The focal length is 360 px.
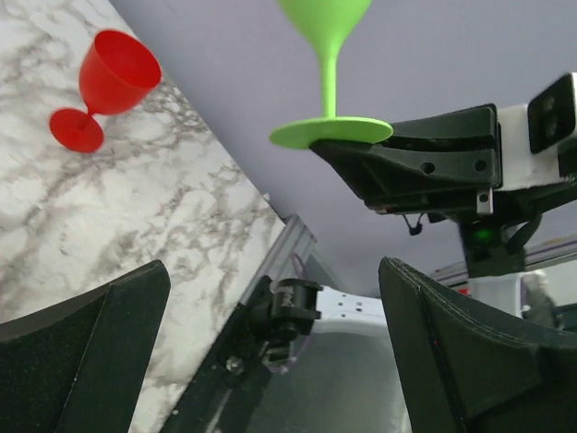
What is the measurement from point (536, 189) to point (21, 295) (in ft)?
1.746

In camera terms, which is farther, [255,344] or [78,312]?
[255,344]

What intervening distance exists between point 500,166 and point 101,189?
506 millimetres

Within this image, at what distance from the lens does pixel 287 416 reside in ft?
2.049

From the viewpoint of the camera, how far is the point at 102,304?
96 mm

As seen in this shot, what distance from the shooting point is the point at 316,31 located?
21.6cm

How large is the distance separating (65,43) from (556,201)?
694 millimetres

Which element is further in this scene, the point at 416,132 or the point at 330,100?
the point at 416,132

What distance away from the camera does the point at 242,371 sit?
584 millimetres

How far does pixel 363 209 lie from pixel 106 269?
0.523m

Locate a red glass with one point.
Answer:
(107, 87)

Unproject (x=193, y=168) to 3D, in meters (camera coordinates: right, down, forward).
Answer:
(-0.179, -0.090, 0.681)

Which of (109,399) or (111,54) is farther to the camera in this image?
(111,54)

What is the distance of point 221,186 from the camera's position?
0.720 m

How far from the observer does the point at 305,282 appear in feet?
1.879

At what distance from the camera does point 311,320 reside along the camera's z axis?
0.536 meters

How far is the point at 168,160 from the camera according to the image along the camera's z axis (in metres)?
0.644

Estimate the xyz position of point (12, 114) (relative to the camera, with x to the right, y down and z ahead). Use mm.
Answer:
(-363, -133, 474)
